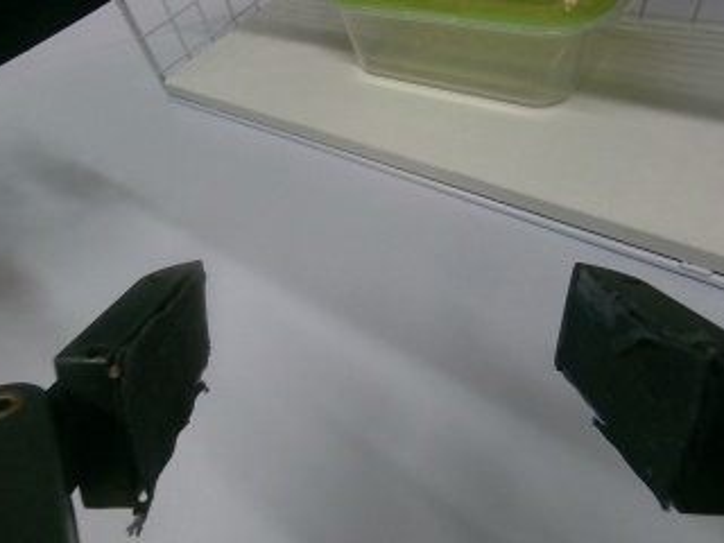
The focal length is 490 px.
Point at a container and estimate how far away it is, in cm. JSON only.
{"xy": [471, 50], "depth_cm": 24.1}
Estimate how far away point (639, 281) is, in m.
0.085
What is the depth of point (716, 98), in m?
0.226
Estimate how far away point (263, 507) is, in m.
0.168
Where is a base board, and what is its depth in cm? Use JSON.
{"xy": [559, 159], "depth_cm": 22.3}
